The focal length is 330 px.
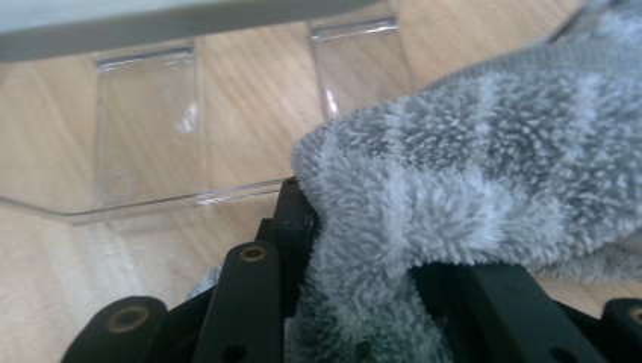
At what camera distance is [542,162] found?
0.226ft

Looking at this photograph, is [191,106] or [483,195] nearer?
[483,195]

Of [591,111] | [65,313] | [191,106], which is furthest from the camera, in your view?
[191,106]

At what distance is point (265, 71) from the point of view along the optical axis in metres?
0.154

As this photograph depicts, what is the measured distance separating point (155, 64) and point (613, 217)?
0.178 metres

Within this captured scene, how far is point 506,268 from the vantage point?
0.067 meters

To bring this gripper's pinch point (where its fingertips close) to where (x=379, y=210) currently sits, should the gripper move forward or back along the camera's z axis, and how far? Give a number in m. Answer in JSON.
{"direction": "back", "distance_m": 0.038}

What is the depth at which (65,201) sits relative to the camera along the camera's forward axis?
0.448ft

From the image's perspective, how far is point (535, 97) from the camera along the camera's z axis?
7.0 centimetres

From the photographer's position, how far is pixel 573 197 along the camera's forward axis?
0.223ft

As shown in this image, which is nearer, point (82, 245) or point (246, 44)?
point (82, 245)

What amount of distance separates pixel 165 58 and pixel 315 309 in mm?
141

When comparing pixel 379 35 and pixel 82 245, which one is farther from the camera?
pixel 379 35

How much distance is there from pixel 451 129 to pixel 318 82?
90 millimetres

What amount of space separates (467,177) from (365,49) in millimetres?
105

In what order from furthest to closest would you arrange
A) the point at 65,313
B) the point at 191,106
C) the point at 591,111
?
the point at 191,106 > the point at 65,313 > the point at 591,111

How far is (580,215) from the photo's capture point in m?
0.067

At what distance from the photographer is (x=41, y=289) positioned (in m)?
0.125

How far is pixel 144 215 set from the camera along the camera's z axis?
0.133 meters

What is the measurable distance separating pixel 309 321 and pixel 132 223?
0.093m

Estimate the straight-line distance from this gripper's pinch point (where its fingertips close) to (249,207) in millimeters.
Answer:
43

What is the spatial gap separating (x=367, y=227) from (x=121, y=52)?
0.512 ft

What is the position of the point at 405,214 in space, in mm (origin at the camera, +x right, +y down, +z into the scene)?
(19, 7, 73)

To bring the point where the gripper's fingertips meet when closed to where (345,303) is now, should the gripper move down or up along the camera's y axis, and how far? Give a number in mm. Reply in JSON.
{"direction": "down", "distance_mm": 21}

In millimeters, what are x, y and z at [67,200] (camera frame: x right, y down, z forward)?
(-106, 8, 137)

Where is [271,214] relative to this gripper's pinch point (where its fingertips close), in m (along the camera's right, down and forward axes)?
(-0.028, 0.007, 0.020)

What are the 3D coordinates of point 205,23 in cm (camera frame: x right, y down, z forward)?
(-5.8, -7.9, 16.4)
